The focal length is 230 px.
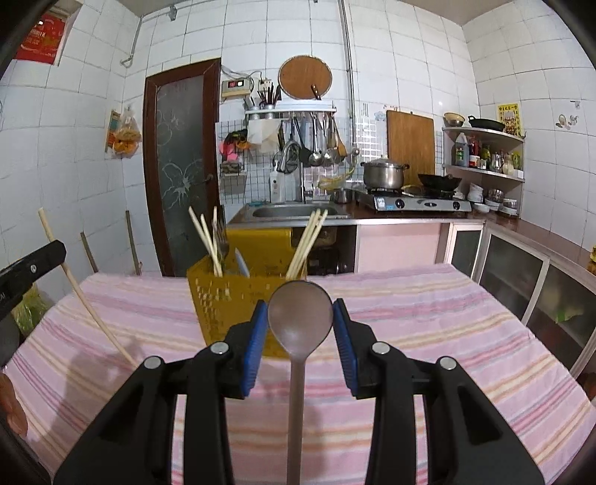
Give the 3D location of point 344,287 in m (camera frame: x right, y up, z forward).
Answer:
(0.092, -0.085, 0.454)

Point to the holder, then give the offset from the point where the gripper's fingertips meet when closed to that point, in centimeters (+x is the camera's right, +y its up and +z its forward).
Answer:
(227,306), offset (-9.2, -4.2, 14.9)

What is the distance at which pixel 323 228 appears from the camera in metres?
1.151

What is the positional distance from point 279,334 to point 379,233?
3.612 ft

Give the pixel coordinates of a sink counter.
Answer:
(294, 213)

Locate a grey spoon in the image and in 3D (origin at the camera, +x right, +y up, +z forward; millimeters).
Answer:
(300, 310), at (1, -33, 112)

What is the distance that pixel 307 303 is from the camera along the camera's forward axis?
11.3 centimetres

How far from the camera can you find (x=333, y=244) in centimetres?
126.1

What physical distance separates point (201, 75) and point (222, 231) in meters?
1.638

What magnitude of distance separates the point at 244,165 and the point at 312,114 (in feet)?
1.900

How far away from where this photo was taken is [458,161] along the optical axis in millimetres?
1396

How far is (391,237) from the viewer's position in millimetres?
1147

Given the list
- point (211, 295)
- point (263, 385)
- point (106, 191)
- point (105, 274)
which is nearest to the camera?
point (263, 385)

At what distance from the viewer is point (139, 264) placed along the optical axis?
5.473ft

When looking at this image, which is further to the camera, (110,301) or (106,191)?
(106,191)

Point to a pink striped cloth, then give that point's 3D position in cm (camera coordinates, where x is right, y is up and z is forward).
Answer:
(428, 336), at (20.6, -14.4, 30.1)

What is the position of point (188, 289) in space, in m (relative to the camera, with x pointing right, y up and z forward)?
(-0.244, -0.098, 0.462)

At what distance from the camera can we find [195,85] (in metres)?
1.262

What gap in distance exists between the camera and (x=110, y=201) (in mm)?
1286

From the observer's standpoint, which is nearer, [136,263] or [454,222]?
[454,222]

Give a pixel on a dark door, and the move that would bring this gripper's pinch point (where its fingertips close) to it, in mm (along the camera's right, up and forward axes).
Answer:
(179, 164), offset (-887, 633, 1336)

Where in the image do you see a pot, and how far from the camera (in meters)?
[384, 175], 1.168 meters

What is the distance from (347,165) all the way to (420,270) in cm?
116.7
